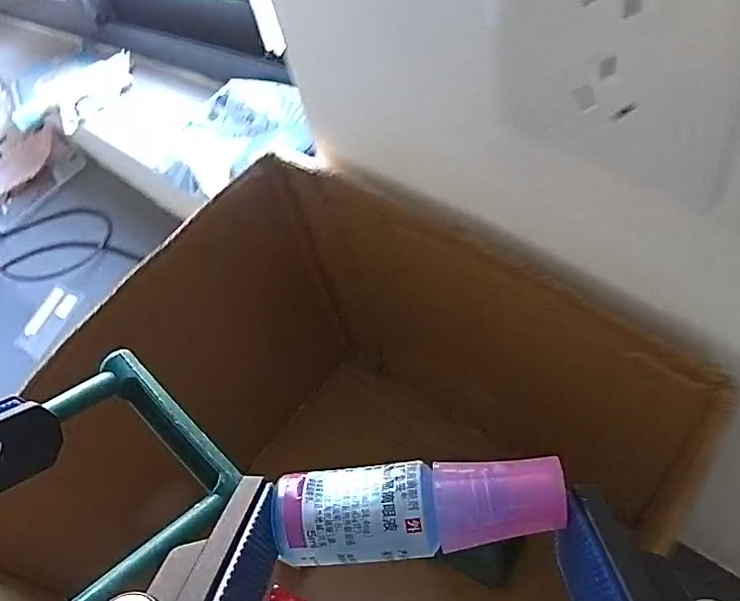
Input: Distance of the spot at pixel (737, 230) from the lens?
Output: Approx. 16.1 cm
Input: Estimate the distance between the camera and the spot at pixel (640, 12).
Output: Approx. 13.2 cm
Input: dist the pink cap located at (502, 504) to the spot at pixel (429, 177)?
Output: Approx. 17.7 cm
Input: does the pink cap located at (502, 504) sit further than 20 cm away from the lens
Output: No
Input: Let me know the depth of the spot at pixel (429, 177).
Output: Approx. 25.2 cm
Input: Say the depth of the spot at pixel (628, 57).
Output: Approx. 14.5 cm
